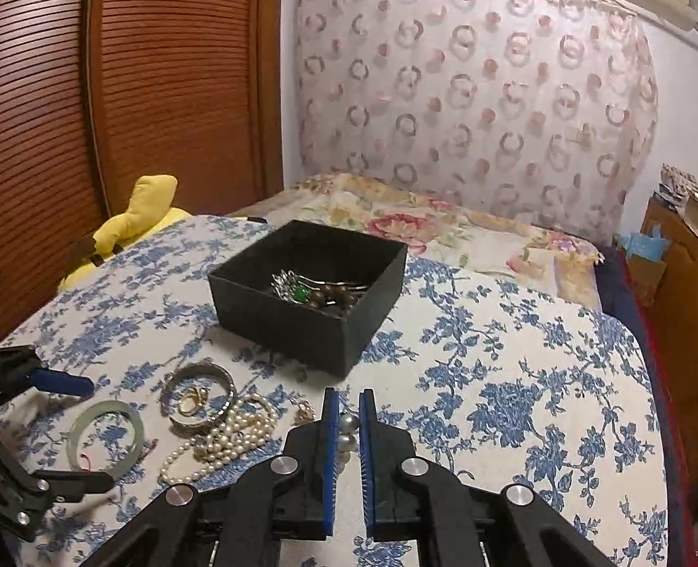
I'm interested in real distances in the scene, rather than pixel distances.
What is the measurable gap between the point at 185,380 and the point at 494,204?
2.080 m

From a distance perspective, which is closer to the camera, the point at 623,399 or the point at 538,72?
the point at 623,399

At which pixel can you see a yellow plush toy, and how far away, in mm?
[142,217], 634 mm

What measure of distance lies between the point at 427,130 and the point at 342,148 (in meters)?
0.594

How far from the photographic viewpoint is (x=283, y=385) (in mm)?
238

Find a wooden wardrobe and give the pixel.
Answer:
(49, 112)

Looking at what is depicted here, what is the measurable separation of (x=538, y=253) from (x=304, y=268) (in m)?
1.008

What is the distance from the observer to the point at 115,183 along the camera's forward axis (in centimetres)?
76.6

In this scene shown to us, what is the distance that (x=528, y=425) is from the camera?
0.662ft

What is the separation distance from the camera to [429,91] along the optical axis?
1760 mm

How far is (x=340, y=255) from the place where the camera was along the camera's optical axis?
1.118ft

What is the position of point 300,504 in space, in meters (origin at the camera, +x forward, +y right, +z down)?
(0.065, -0.011, 0.051)

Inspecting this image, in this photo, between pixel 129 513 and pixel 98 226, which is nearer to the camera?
pixel 129 513

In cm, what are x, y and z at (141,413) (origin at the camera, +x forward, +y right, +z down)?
(20.5, -15.7, 9.4)

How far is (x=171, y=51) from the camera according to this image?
2.530 feet

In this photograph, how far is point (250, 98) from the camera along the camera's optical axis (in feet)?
3.910

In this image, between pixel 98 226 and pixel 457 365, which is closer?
pixel 457 365

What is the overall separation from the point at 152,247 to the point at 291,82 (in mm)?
2096

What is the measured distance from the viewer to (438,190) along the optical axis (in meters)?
2.059
